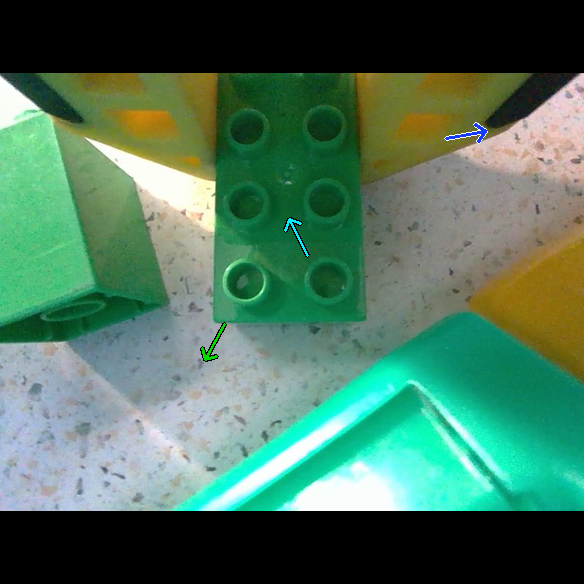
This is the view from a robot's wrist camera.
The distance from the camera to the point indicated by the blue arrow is six centimetres.
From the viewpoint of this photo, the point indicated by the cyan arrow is seven centimetres away.
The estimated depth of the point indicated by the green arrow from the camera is nine centimetres.
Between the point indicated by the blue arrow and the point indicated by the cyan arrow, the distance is four centimetres.
